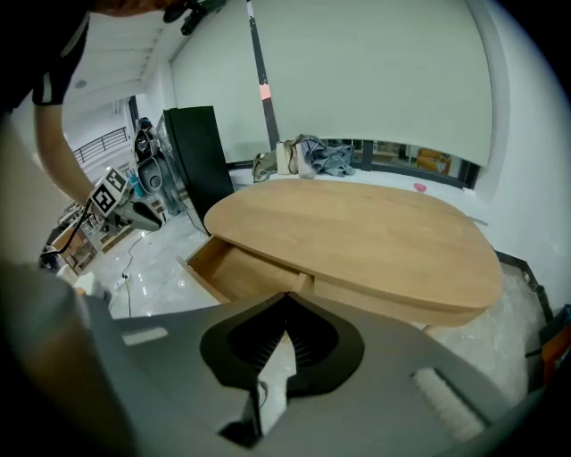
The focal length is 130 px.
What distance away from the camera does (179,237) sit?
1.176 metres

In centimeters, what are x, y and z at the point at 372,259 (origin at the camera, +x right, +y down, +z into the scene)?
(14.7, 6.0, 20.9)

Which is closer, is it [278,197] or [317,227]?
[317,227]

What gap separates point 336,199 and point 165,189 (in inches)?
86.67

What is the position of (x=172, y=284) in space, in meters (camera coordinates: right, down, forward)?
(-0.804, 0.411, 0.713)

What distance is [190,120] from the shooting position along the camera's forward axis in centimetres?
65.8

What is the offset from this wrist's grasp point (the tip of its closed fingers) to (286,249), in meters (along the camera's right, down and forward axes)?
(0.004, -0.005, 0.153)

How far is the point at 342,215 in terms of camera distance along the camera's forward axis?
13.14 inches

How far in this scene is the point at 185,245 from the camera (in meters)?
1.061

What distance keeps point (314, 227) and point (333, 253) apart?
91 millimetres

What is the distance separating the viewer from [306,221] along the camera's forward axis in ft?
1.082

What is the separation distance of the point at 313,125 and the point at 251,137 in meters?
0.637

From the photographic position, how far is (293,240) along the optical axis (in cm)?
27.8

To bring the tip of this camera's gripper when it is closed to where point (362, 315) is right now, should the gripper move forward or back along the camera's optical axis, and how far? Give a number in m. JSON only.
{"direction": "back", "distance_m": 0.041}

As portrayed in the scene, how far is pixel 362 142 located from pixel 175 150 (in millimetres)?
1284

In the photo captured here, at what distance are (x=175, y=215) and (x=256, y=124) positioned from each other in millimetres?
1757

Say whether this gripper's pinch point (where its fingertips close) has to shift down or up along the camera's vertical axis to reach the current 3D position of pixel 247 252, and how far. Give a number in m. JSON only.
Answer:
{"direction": "down", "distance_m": 0.033}

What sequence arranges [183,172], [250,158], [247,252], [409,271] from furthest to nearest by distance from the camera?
[250,158] → [183,172] → [247,252] → [409,271]

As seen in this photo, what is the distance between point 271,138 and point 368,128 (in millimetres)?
823

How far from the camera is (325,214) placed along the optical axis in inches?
13.66

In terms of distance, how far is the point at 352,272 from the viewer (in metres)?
0.195

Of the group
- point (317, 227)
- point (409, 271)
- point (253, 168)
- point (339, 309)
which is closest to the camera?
point (339, 309)

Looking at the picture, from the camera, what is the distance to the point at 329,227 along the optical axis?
301 mm

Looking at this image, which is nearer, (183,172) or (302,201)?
(302,201)

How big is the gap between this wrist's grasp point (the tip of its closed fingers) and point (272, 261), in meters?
0.268

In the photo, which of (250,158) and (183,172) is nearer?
(183,172)

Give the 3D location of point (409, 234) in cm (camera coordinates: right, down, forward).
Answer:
(27.0, 2.1, 23.8)
